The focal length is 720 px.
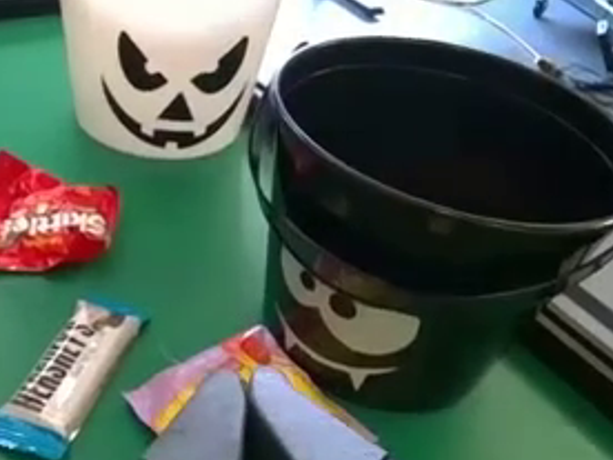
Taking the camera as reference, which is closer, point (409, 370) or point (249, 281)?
point (409, 370)

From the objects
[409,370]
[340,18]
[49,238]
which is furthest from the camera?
[340,18]

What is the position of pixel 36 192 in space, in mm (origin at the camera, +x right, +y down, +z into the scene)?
(-143, -20, 368)

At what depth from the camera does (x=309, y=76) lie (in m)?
0.332

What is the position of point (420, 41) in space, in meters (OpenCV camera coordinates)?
(0.051, -0.087, 0.357)

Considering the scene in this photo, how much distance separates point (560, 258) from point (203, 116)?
237 mm

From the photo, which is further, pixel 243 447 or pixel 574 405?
pixel 574 405

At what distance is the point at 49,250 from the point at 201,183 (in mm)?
117

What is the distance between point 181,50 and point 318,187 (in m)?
0.172

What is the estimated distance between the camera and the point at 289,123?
268 millimetres

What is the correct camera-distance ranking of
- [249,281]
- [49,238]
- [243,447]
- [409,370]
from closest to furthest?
[243,447] → [409,370] → [49,238] → [249,281]

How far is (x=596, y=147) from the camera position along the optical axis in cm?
32.8

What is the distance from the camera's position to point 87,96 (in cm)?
42.8

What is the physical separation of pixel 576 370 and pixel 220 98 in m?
0.238

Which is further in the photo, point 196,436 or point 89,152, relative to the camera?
point 89,152

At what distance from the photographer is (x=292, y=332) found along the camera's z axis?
318 millimetres

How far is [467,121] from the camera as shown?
0.368 m

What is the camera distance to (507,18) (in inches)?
139.28

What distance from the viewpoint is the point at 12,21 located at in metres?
0.561

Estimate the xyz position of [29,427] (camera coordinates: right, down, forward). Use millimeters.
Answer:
(-107, 77, 265)

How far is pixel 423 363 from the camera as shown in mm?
300

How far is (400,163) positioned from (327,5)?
3.046m

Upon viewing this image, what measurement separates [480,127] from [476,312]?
12.7cm
